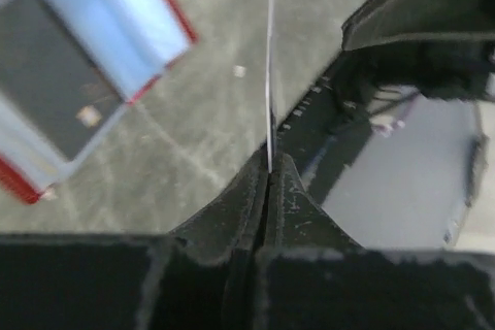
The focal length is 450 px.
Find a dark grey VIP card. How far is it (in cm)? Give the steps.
Location: (19, 44)
Edges: (12, 101), (74, 40)
Span in the image = √((74 − 12)² + (101 − 40)²) = 87 px
Actual span ≈ 4.7 cm
Distance = focal length × actual span ÷ span in the image = 450 × 4.7 ÷ 87 = 24.3 cm
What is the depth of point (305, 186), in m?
0.467
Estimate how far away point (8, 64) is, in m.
0.223
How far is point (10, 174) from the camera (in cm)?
24.3
